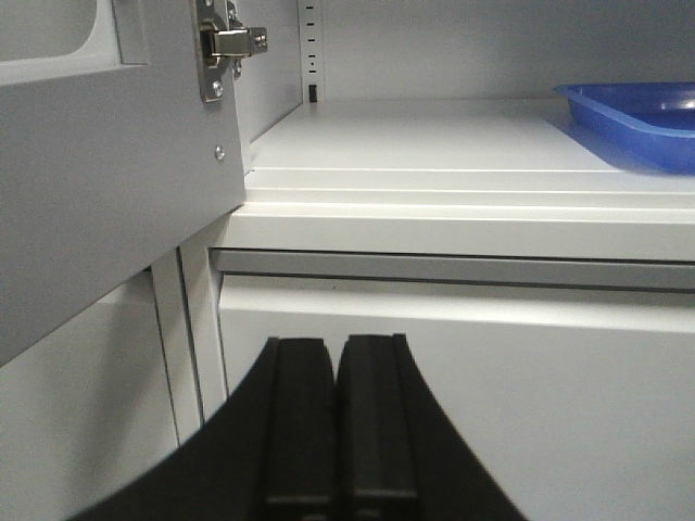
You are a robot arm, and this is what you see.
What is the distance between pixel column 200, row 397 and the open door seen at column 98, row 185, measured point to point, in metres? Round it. Around 0.24 m.
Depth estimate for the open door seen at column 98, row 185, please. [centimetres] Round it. I'd say 21 cm.
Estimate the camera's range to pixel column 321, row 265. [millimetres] Somewhere near 348 mm.
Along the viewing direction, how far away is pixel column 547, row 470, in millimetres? It's 369 mm away.
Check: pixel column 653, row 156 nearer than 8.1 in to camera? No
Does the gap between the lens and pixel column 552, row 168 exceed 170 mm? Yes
